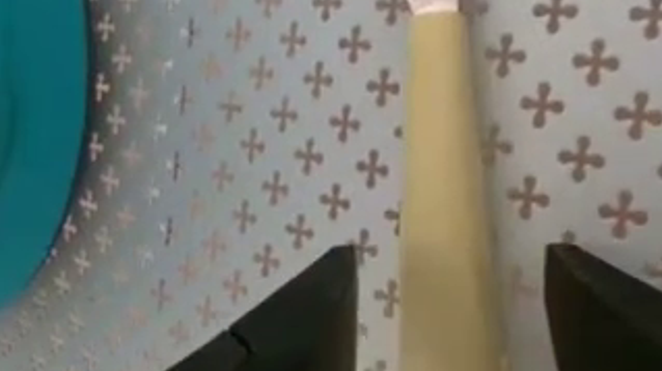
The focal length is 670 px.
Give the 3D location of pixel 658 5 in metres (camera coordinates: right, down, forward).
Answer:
(0.050, -0.028, 0.098)

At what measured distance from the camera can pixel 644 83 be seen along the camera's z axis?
10.0cm

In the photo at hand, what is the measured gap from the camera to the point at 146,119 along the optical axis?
0.166 m

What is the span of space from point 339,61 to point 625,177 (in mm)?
59

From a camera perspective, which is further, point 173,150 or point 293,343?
point 173,150

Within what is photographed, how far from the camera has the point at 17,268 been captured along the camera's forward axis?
0.556 feet

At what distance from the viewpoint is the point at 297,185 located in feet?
0.460

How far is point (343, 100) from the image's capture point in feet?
0.435

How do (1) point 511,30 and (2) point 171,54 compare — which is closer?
(1) point 511,30

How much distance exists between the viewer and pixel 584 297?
8.7 centimetres

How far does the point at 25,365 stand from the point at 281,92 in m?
0.122

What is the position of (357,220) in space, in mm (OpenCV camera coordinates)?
(6, 7, 132)

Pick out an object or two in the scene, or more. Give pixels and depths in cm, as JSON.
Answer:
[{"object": "knife", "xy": [443, 175], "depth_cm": 11.1}]

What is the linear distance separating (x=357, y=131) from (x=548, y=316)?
0.050m

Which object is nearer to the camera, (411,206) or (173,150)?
(411,206)

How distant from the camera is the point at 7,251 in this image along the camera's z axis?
16.2 centimetres

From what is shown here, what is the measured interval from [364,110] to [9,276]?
0.100m

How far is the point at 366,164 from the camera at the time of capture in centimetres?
13.0
